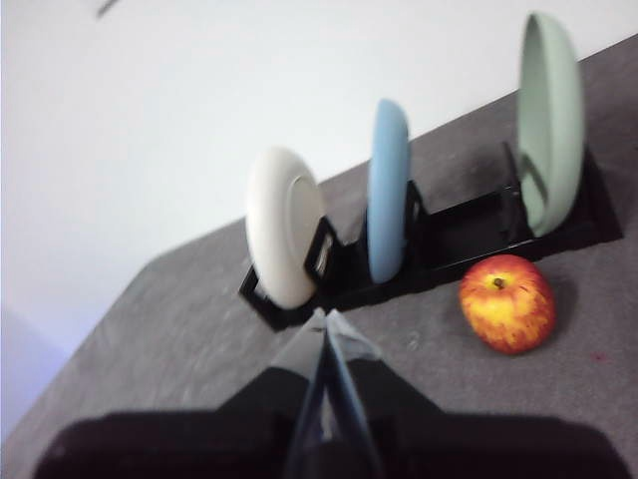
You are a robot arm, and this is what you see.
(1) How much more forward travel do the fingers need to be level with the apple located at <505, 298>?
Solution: around 7.1 inches
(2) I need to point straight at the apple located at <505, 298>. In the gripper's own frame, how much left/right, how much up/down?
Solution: right 5.2 inches, down 3.6 inches
